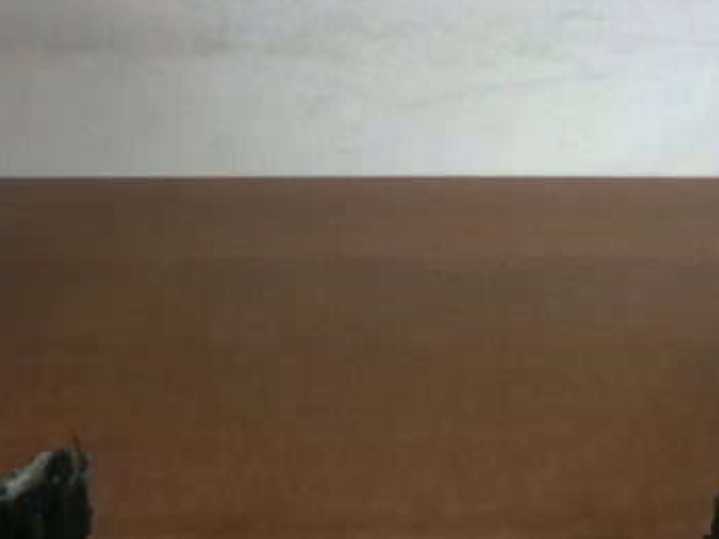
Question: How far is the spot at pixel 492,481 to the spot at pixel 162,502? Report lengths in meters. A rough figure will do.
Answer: Looks like 0.15 m.

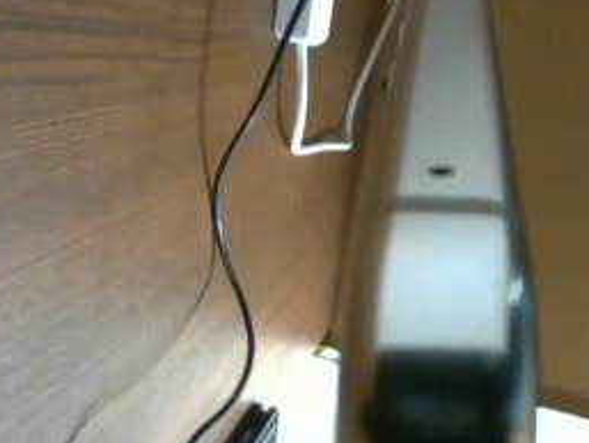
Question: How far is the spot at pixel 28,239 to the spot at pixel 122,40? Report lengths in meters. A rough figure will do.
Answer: Looks like 0.09 m.

